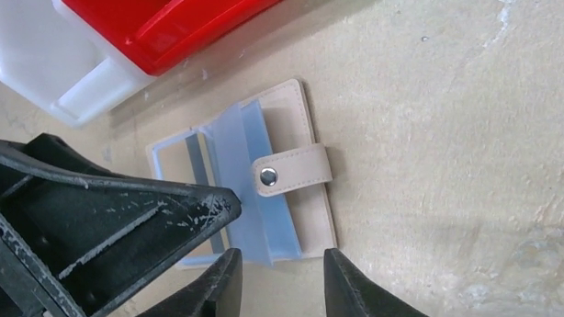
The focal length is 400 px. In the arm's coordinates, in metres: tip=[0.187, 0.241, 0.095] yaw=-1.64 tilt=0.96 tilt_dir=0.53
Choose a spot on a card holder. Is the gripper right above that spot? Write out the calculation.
Card holder: at (251, 153)
Spot straight below the gripper: (382, 226)
Offset right in the image ~ -0.072 m
Offset up in the image ~ 0.038 m
Image right, in the arm's axes = (cos(yaw), sin(yaw)) = (cos(-1.64), sin(-1.64)) = (-0.069, -0.998)
Image up, in the arm's axes = (-sin(yaw), cos(yaw)) = (0.998, -0.069)
Move = offset right * image right + offset up * image up = -0.072 * (-0.069, -0.998) + 0.038 * (0.998, -0.069) = (0.043, 0.069) m
Target = tip + move = (0.187, 0.241) + (0.043, 0.069) = (0.230, 0.310) m
Length of the move = sqrt(0.043**2 + 0.069**2) = 0.081 m
Lined up (within 0.02 m)? 0.081 >= 0.02, so no
